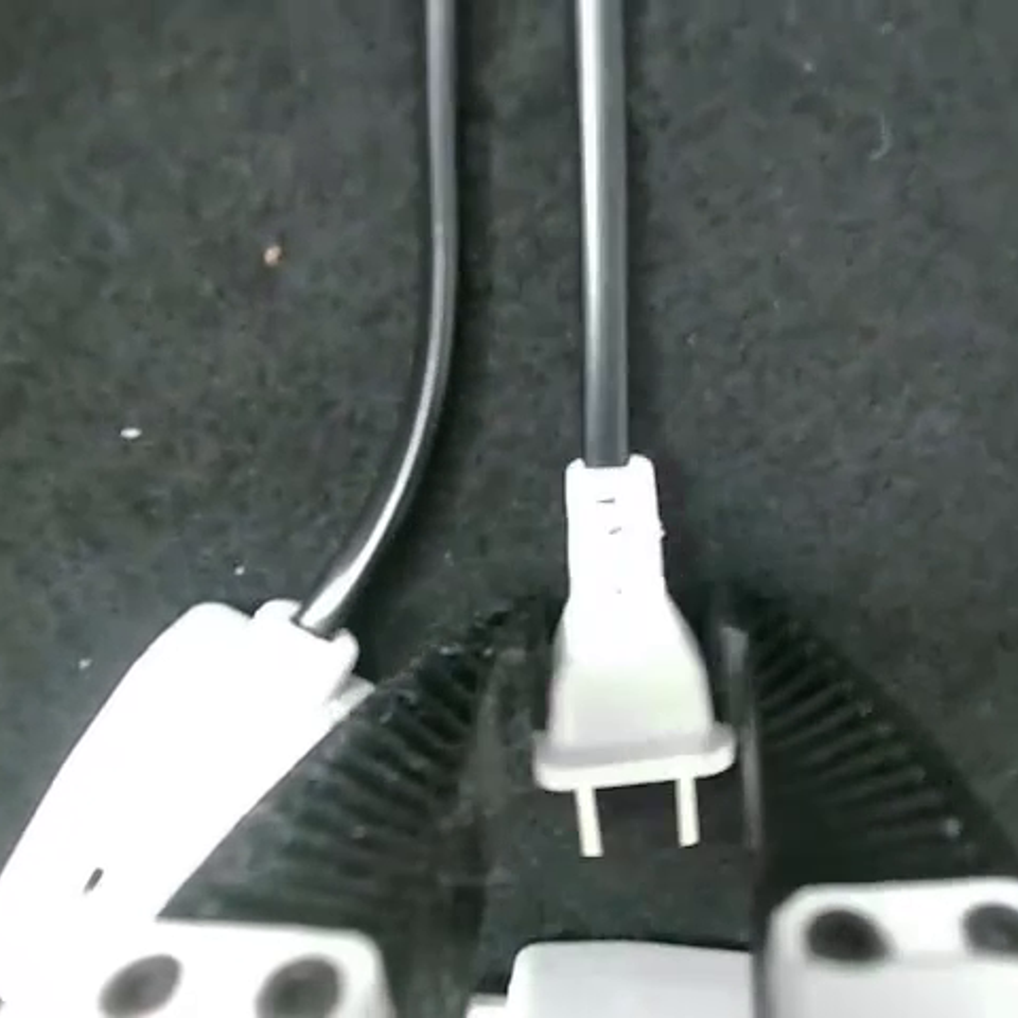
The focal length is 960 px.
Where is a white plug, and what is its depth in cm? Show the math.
Pixel: (630, 705)
Opposite edges: (635, 457), (635, 783)
Span in the image = 783 − 457 = 326 px
Physical span ≈ 3.8 cm
Depth = focal length × physical span ÷ span in the image = 960 × 3.8 ÷ 326 = 11.2 cm
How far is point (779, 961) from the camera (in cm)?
7.6
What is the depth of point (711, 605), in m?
0.115
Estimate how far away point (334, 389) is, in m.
0.105
